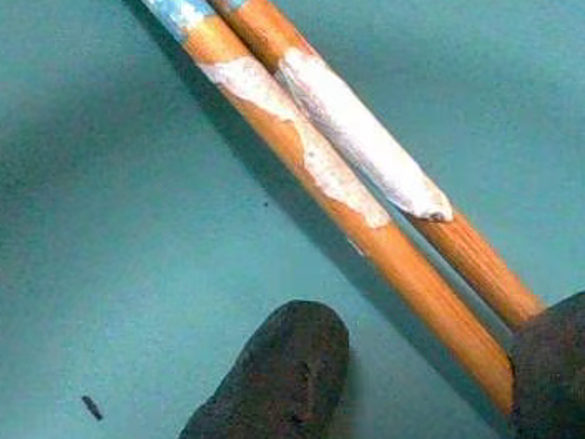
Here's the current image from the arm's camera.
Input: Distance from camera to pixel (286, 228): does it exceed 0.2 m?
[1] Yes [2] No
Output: [2] No
